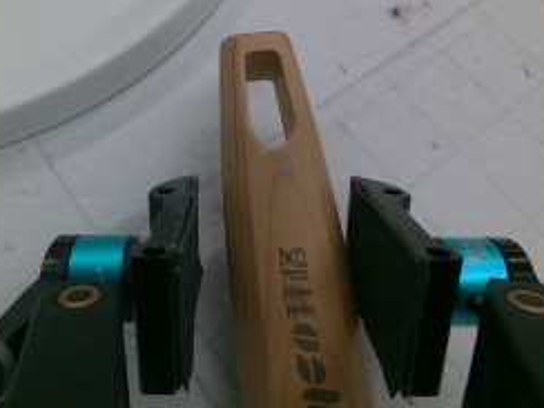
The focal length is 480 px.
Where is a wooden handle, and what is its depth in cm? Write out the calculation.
Position in the image: (302, 353)
Edge pixels: (227, 257), (342, 243)
Apparent size = √((342 − 227)² + (257 − 243)²) = 116 px
Actual size ≈ 1.9 cm
Depth = focal length × actual size ÷ apparent size = 480 × 1.9 ÷ 116 = 7.9 cm
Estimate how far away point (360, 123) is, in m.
0.125
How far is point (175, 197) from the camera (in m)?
0.086
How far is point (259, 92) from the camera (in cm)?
12.8
